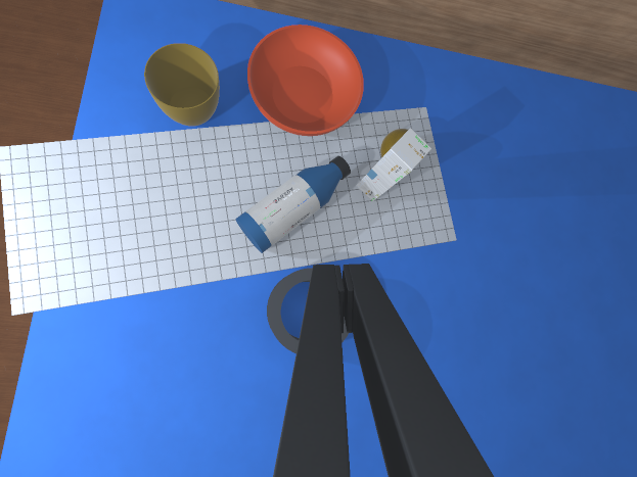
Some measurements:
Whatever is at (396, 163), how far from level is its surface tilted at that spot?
89 degrees
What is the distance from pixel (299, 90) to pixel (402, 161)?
221 millimetres
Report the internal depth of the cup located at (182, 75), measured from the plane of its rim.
69 millimetres
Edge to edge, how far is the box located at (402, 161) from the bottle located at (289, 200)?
18 millimetres
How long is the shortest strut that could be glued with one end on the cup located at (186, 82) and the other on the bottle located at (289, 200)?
126 millimetres
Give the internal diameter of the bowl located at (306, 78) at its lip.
152 millimetres
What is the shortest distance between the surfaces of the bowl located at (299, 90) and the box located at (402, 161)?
69 millimetres
